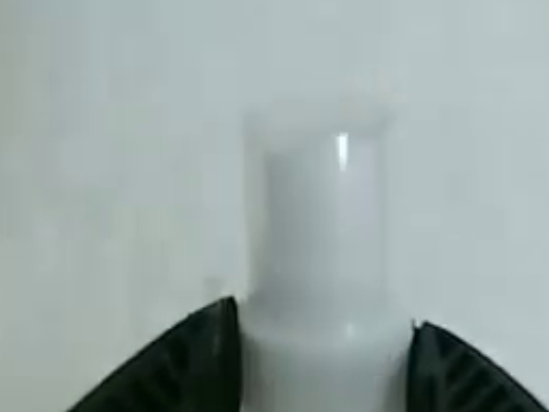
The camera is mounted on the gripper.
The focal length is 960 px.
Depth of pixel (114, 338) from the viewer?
around 0.262 m

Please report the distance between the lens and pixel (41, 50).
around 0.260 m

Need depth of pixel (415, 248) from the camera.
around 0.265 m

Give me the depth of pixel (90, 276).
around 0.261 m

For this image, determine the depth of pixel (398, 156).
around 0.264 m

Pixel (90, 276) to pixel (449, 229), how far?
around 0.098 m

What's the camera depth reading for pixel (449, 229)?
around 0.265 m

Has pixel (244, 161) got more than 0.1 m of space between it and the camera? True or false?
true

